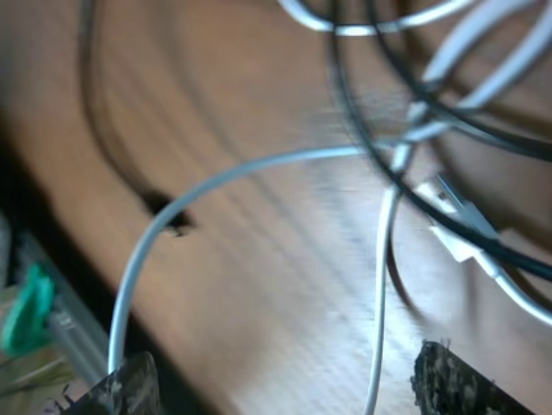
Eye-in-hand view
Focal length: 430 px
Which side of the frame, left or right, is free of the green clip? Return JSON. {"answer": "right"}
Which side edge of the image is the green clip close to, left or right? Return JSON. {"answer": "left"}
